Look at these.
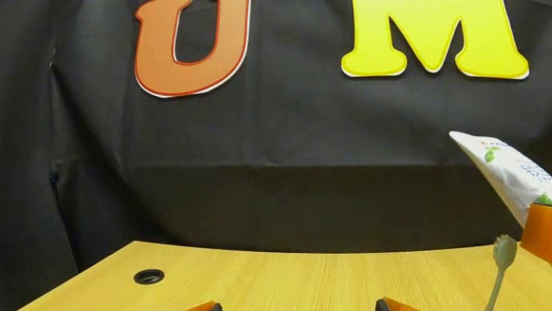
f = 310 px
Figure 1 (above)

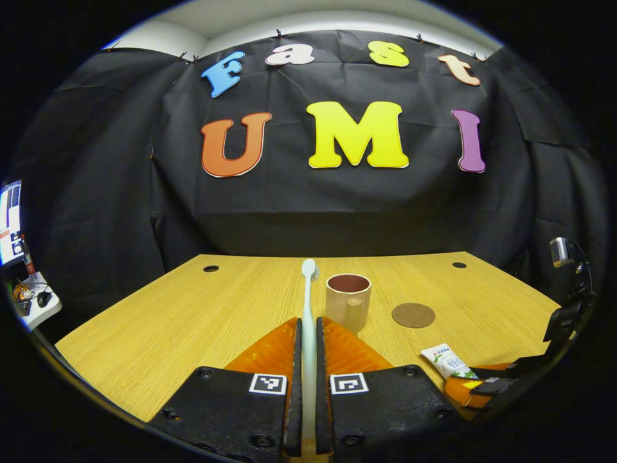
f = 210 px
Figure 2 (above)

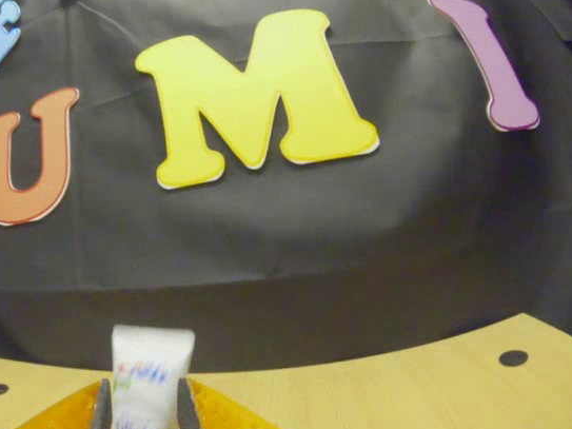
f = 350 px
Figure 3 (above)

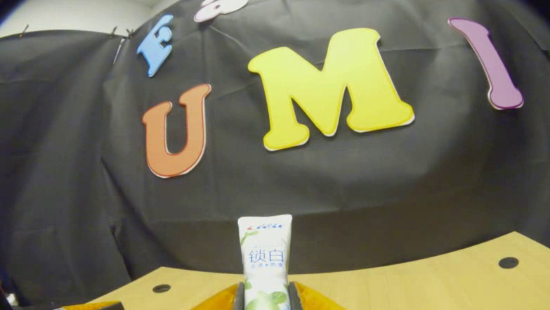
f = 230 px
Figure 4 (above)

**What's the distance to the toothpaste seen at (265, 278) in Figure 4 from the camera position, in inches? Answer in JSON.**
{"value_in": 4.3}

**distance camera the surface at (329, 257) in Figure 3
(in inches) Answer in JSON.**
{"value_in": 19.5}

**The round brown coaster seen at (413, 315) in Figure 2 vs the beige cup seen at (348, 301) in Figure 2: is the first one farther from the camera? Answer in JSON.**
{"value": true}

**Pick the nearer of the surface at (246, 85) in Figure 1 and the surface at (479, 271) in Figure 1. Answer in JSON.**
{"value": "surface at (479, 271) in Figure 1"}

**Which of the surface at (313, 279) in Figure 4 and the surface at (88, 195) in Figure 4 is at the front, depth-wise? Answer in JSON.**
{"value": "surface at (313, 279) in Figure 4"}

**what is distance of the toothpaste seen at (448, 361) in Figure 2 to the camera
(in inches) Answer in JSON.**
{"value_in": 6.9}

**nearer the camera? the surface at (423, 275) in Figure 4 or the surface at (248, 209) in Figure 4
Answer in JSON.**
{"value": "surface at (423, 275) in Figure 4"}

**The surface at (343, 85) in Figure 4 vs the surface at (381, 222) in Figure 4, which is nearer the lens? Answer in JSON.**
{"value": "surface at (381, 222) in Figure 4"}

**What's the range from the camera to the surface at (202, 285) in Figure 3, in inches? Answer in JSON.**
{"value_in": 19.3}

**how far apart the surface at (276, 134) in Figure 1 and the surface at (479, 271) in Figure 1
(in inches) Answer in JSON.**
{"value_in": 15.9}

